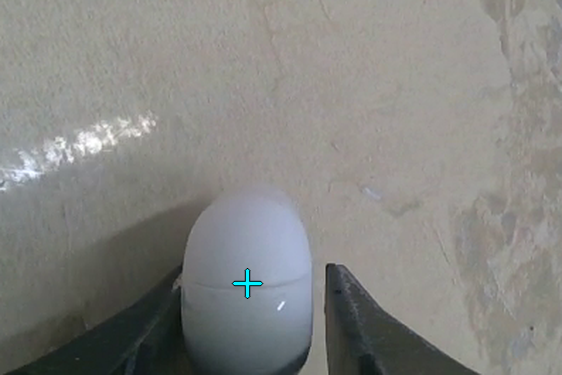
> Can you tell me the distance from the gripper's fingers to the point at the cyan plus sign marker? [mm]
approx. 38 mm
